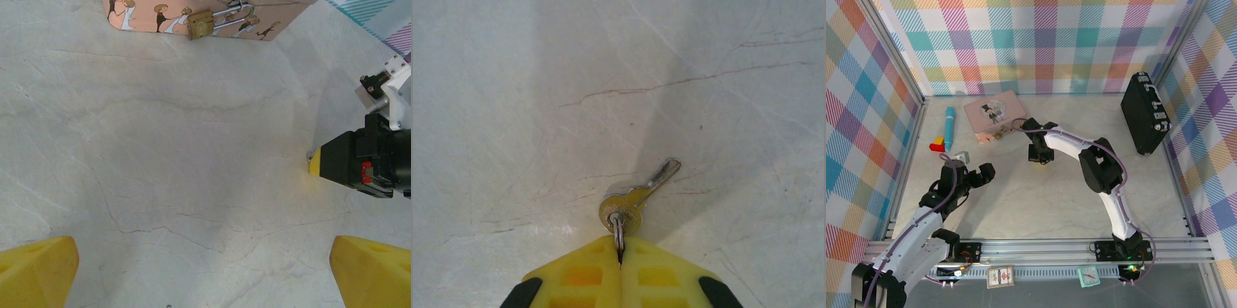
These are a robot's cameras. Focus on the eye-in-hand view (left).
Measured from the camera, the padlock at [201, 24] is 25.7 cm away.
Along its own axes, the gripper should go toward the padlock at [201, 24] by 0.1 cm left and 8.0 cm up.
